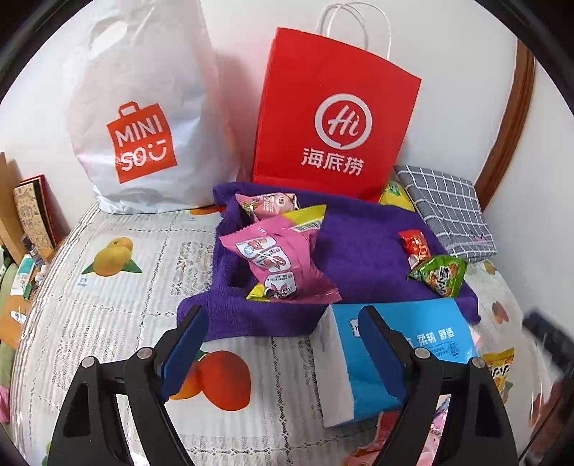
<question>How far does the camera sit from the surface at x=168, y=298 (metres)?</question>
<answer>roughly 0.192 metres</answer>
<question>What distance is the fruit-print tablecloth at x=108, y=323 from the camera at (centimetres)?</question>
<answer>roughly 15.3 centimetres</answer>
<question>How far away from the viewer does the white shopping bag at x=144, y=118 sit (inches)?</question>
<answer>roughly 7.3 inches</answer>
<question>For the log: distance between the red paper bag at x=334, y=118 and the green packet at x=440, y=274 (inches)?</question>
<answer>roughly 9.9 inches</answer>
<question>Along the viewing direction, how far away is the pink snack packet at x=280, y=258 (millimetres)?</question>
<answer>roughly 167 millimetres</answer>
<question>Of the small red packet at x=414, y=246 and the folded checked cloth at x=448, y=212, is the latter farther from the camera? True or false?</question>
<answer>true</answer>
